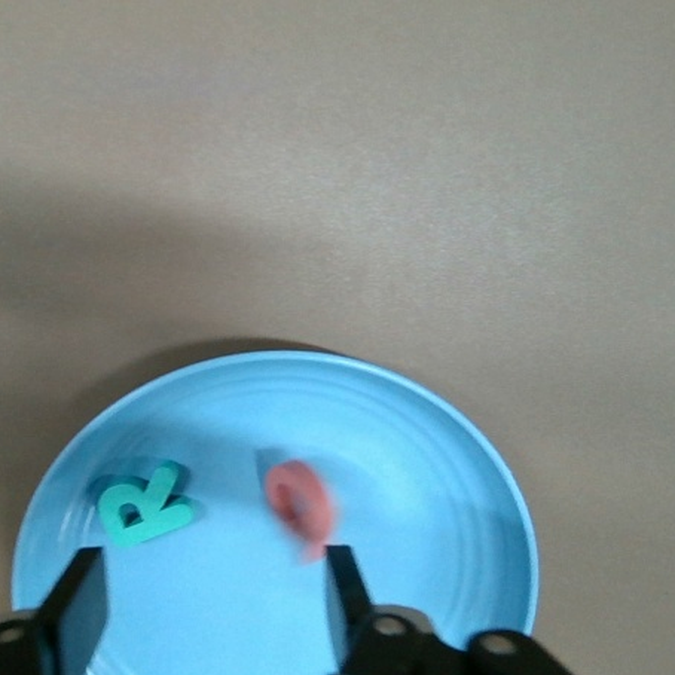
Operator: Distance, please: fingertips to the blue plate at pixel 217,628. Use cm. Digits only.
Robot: 8.9
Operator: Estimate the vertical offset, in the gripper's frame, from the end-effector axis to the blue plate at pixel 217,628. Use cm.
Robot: down 5.9
